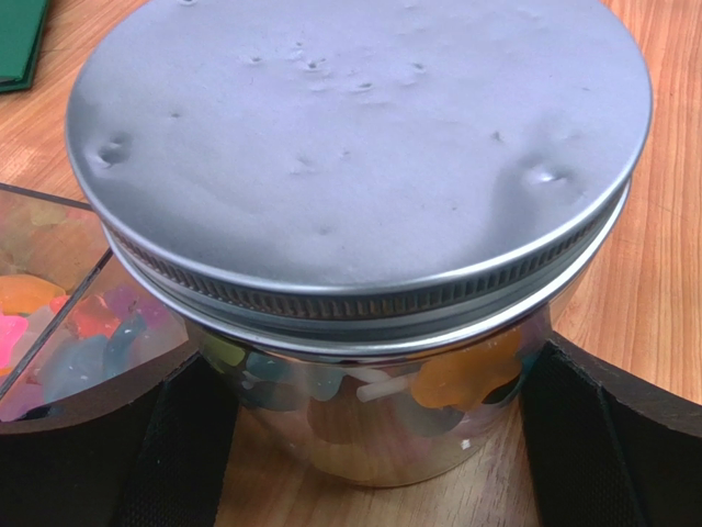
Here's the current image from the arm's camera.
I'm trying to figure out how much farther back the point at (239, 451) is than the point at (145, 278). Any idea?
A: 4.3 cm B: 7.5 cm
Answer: B
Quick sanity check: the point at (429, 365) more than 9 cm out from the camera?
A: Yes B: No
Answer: B
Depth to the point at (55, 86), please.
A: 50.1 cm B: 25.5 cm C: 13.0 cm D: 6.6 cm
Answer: B
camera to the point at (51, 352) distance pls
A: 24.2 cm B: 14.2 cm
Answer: B
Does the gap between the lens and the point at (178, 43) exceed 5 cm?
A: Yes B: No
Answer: A
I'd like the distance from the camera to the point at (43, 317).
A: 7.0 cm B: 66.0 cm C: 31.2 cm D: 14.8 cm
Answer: D
